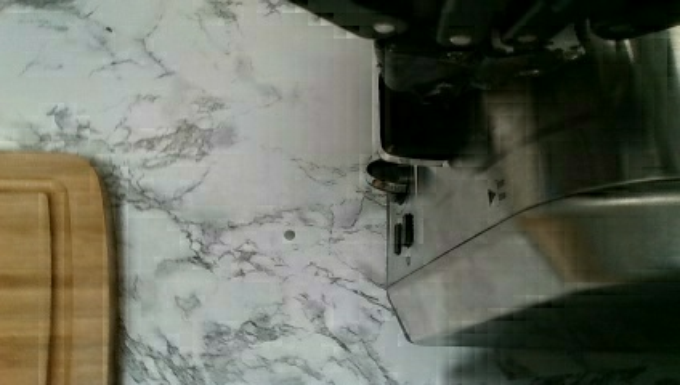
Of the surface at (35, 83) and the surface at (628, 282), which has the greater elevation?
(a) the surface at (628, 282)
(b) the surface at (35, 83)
a
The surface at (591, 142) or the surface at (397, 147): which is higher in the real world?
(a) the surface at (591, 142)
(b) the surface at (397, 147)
a
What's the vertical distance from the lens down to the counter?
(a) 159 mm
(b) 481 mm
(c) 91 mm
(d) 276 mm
d
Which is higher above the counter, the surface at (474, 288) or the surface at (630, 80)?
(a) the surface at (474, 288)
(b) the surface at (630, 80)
b
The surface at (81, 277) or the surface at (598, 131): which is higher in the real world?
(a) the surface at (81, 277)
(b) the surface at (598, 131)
b
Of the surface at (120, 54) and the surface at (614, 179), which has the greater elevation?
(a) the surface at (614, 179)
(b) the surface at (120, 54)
a
